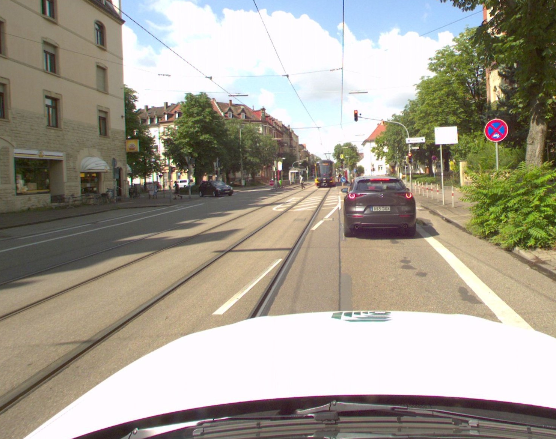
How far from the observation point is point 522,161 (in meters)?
6.88

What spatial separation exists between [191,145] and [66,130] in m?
22.9

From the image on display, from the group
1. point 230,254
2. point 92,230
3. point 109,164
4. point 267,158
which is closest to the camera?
point 230,254

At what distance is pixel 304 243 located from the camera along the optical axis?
8432 millimetres

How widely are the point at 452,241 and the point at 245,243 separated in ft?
15.7

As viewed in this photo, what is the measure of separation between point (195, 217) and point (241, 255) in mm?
9592

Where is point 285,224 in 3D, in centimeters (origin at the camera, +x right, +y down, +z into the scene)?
(37, 14, 1194)

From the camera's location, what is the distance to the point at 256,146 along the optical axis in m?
72.8

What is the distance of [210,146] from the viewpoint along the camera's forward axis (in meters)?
50.0

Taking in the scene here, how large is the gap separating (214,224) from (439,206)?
9250 millimetres

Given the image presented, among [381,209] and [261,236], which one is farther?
[261,236]

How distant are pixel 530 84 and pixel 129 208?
968 inches

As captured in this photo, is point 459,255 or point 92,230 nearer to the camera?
point 459,255

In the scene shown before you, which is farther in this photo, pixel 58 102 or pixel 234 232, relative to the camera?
pixel 58 102

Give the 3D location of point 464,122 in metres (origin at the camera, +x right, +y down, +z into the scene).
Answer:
(17.77, -8.93, 31.06)

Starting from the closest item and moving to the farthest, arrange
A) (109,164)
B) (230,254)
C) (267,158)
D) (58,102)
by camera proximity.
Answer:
1. (230,254)
2. (58,102)
3. (109,164)
4. (267,158)

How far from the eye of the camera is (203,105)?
167 feet

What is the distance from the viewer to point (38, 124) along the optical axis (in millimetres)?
25320

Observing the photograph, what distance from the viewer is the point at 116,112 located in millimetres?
32913

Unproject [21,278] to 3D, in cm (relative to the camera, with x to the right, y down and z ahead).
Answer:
(-419, 90, 748)

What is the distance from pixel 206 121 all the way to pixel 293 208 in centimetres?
3551

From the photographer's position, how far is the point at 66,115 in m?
27.5

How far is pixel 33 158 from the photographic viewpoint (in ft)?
82.1
